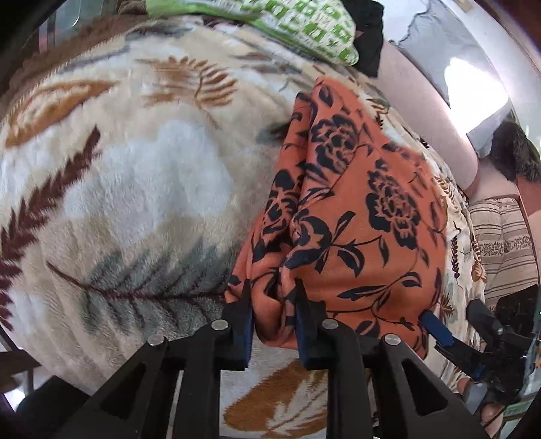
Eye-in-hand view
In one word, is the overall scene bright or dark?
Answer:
Bright
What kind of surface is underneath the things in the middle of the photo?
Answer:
A bed or soft furniture covered in leaf-print fabric
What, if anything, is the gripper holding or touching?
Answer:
The gripper is touching a reddish-orange cloth with a dark floral pattern.
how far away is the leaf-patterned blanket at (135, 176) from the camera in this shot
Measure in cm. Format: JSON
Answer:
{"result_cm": 12.1}
